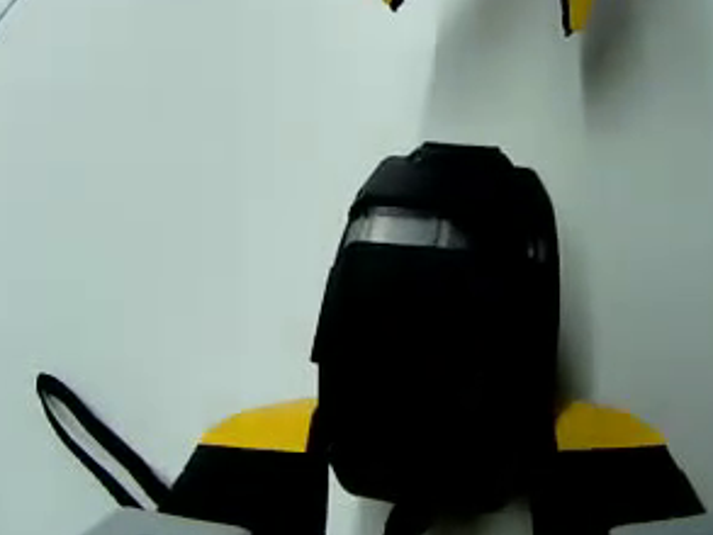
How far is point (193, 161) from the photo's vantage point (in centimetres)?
21.4

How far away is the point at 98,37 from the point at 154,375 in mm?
214

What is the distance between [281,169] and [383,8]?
0.104 meters

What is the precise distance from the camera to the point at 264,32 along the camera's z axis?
0.792 feet

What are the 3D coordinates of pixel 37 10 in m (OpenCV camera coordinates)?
(-0.256, -0.174, 0.302)

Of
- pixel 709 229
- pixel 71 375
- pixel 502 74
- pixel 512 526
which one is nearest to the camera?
pixel 512 526

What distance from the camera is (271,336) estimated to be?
178 millimetres

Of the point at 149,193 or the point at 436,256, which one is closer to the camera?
the point at 436,256

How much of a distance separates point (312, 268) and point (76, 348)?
0.349ft

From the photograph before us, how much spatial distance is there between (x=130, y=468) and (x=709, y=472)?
0.196 m

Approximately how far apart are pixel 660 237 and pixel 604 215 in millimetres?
23

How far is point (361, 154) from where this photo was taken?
0.201m

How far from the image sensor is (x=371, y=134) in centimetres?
20.4

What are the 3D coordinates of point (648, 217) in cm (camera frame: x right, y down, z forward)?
(10.9, -1.6, 17.0)

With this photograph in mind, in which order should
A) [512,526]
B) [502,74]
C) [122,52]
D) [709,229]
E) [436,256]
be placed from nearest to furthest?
[436,256] → [512,526] → [709,229] → [502,74] → [122,52]

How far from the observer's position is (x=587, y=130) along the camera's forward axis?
189 mm

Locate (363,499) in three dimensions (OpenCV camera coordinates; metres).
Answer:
(-0.001, 0.074, 0.152)

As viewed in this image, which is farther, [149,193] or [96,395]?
[149,193]

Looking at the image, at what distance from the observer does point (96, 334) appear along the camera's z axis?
18.9 centimetres

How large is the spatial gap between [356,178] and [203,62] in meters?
0.113

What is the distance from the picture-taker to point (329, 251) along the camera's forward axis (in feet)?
0.614

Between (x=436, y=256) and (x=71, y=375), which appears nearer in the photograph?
(x=436, y=256)

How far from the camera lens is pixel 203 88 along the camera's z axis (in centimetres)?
23.1
